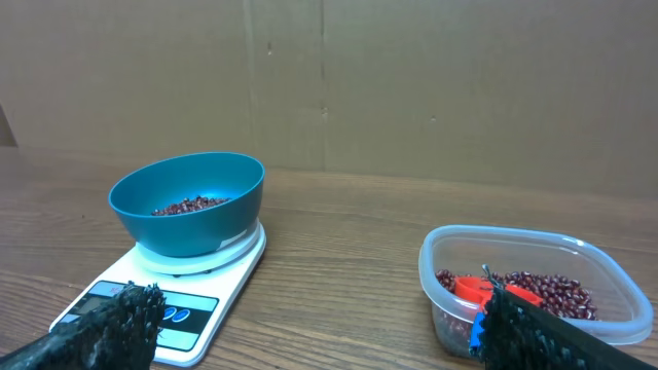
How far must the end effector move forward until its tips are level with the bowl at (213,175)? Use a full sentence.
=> The forward offset of the bowl at (213,175) from the gripper's fingertips along the gripper's axis is 0.347 m.
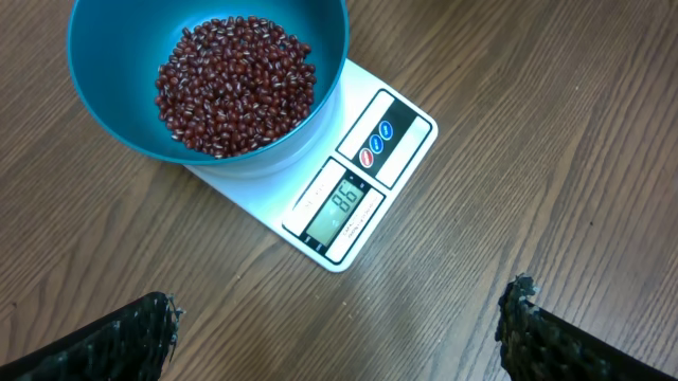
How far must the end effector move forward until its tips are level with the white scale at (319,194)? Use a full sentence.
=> The forward offset of the white scale at (319,194) from the gripper's fingertips along the gripper's axis is 0.170 m.
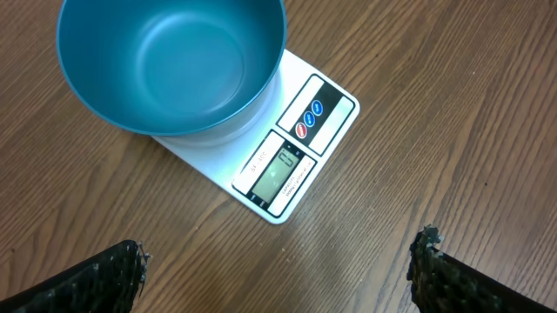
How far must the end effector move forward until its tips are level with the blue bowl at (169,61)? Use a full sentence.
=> The forward offset of the blue bowl at (169,61) from the gripper's fingertips along the gripper's axis is 0.209 m.
